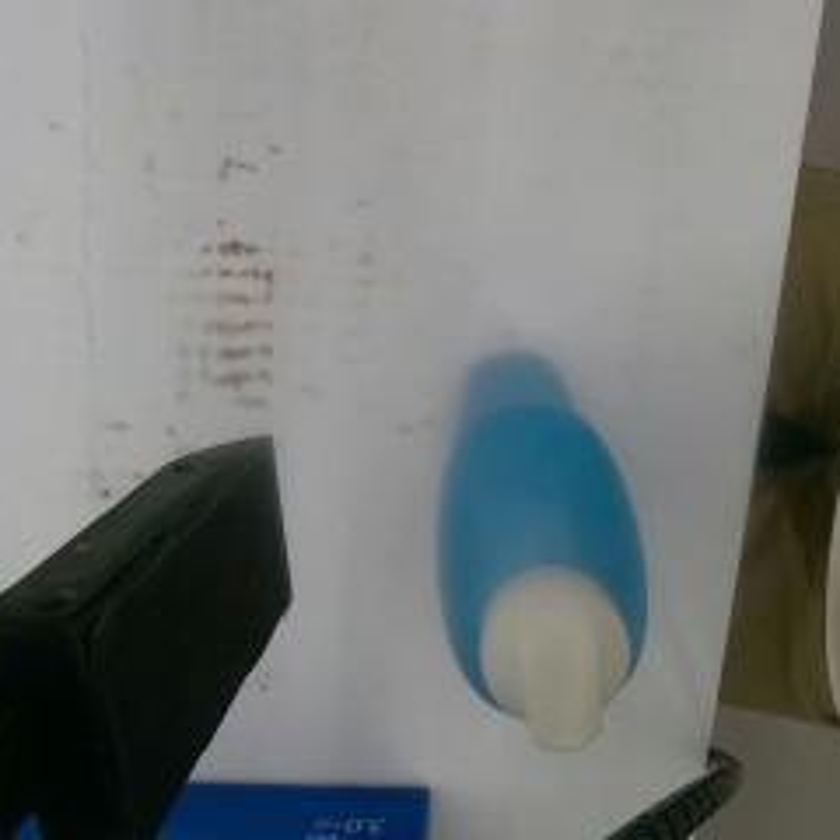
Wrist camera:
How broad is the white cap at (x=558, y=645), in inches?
1.3 in

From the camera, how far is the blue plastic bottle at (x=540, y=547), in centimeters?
18.6 cm

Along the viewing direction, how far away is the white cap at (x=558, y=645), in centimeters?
16.3 cm

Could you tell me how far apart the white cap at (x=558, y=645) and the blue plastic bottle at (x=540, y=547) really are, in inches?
1.1 in

